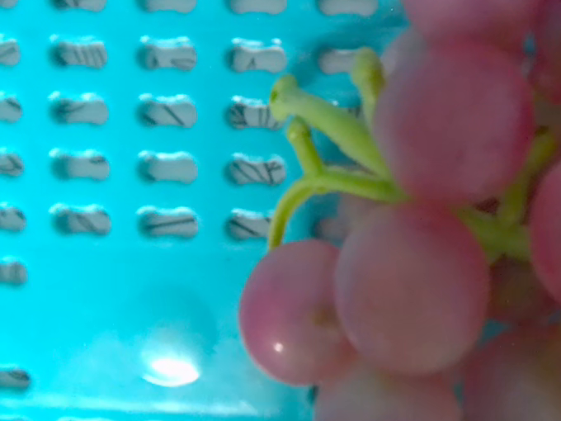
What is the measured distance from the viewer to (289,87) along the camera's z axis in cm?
8.9

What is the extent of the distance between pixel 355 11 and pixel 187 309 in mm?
57

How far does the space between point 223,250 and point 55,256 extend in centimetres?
3.1

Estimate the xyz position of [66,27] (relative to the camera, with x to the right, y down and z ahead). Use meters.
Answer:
(-0.036, -0.030, 0.101)

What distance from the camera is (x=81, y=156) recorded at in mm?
105

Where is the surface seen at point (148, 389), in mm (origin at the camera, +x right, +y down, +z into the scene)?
(-23, 30, 109)

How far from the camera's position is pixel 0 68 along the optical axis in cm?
10.5

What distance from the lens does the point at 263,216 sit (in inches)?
3.93

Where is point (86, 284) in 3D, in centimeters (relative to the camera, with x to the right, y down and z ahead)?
(-3.4, 1.2, 10.8)

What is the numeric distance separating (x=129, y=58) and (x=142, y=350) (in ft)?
0.160

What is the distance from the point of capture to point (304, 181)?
0.089m

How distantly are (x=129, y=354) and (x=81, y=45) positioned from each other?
2.05 inches

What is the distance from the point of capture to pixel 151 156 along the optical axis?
103 millimetres

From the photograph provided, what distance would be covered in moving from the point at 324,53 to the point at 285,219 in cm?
2.7

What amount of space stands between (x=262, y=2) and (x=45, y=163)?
0.154 feet

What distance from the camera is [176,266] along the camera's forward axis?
104 millimetres

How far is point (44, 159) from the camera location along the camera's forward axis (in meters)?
0.106

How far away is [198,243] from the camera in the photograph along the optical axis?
0.103 metres
